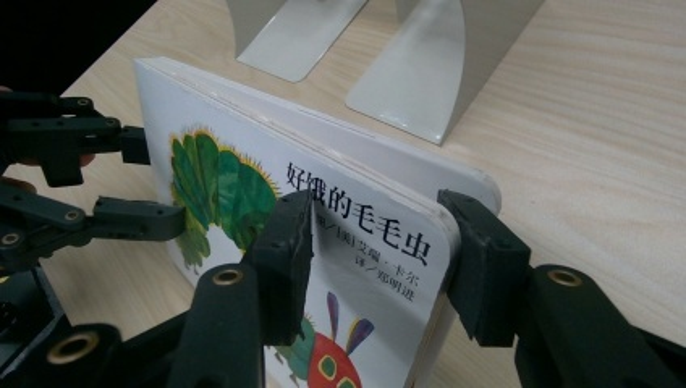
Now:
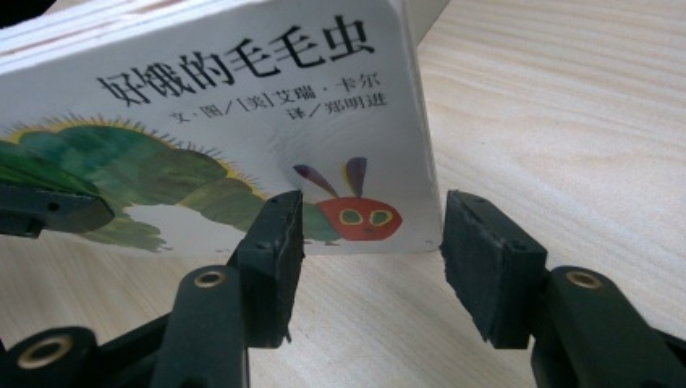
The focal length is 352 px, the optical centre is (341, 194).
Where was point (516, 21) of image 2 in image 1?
[563, 90]
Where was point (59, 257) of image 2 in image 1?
[139, 280]
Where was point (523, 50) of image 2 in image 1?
[569, 118]
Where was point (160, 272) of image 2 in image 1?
hidden
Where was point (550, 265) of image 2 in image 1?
hidden
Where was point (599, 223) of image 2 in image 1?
[642, 284]
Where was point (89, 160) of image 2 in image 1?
moved
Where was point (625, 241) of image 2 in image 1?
[667, 302]
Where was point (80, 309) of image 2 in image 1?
hidden
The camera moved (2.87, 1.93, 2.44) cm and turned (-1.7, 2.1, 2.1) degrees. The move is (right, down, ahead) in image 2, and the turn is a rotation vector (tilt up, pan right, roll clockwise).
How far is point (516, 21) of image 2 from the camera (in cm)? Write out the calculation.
Same point in image 1: (563, 90)
Lens distortion: small
Corrected for the turn = (563, 90) rotated by (1.7, -2.1, -2.1) degrees = (543, 73)
Disparity in y = 73 - 21 = 52 px
Pixels from centre = 73 - 194 = -121 px
Depth = (focal length * move down - pixels from centre * move ahead) / disparity = (352 * 1.93 - (-121) * 2.44) / 52 = (679.36 - (-295.24)) / 52 = 974.6 / 52 = 18.7 cm
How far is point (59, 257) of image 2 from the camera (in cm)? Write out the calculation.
Same point in image 1: (139, 280)
Lens distortion: small
Corrected for the turn = (139, 280) rotated by (1.7, -2.1, -2.1) degrees = (126, 278)
Disparity in x = 126 - 59 = 67 px
Pixels from centre = 126 - 341 = -215 px
Depth = (focal length * move right - pixels from centre * move ahead) / disparity = (352 * 2.87 - (-215) * 2.44) / 67 = (1010.24 - (-524.6)) / 67 = 1534.84 / 67 = 22.9 cm
